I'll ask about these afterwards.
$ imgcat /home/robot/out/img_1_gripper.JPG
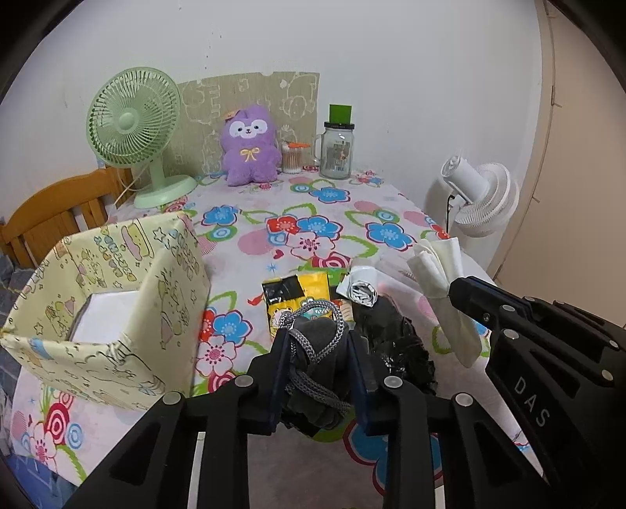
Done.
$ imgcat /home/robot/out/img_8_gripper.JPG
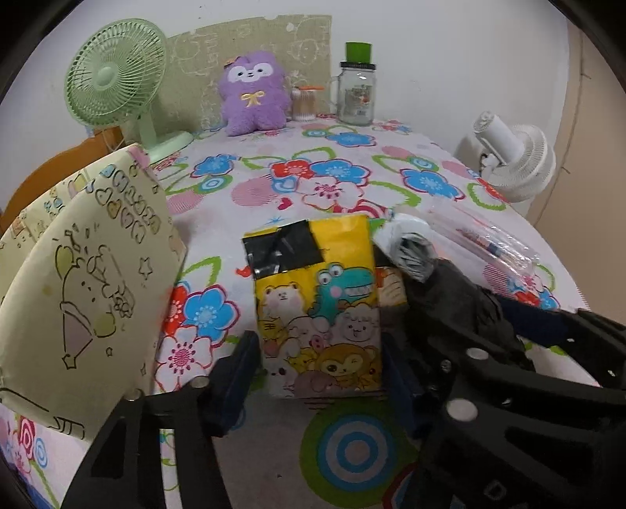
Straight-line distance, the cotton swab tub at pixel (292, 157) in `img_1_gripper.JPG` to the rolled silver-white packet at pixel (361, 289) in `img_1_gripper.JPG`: 46.6 cm.
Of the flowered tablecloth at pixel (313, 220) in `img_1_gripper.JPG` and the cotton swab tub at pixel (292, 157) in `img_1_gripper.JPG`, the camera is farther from the cotton swab tub.
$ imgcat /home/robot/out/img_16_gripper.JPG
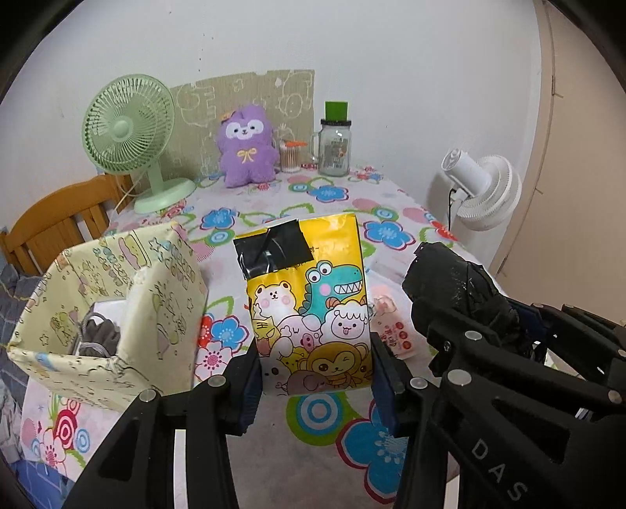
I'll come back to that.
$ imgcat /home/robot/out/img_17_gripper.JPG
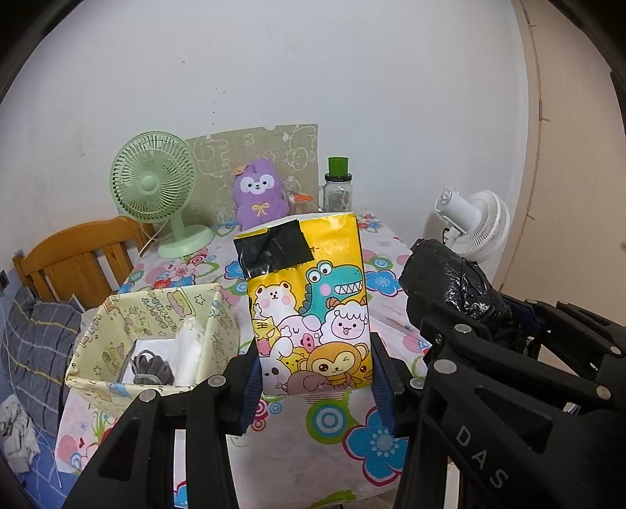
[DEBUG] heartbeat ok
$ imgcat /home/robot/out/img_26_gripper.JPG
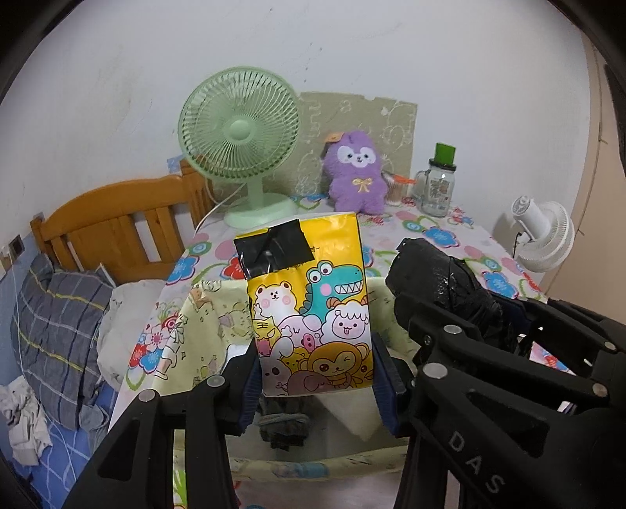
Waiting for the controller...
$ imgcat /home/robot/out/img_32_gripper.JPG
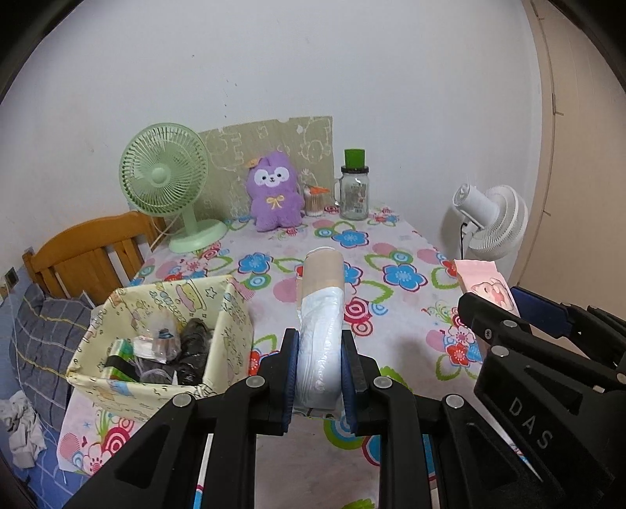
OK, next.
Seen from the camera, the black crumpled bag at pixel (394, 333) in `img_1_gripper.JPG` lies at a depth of 17.6 cm.
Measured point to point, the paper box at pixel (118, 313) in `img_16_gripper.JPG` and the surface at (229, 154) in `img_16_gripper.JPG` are 41.3 cm apart.
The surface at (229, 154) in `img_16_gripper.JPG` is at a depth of 47.6 cm.
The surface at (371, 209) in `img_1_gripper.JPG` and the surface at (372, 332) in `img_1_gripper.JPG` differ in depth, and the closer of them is the surface at (372, 332) in `img_1_gripper.JPG`.
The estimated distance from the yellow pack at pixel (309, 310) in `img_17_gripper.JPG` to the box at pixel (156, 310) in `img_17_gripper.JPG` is 28.7 cm.
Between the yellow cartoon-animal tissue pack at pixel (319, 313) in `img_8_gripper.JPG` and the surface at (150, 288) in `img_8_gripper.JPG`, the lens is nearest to the yellow cartoon-animal tissue pack at pixel (319, 313) in `img_8_gripper.JPG`.
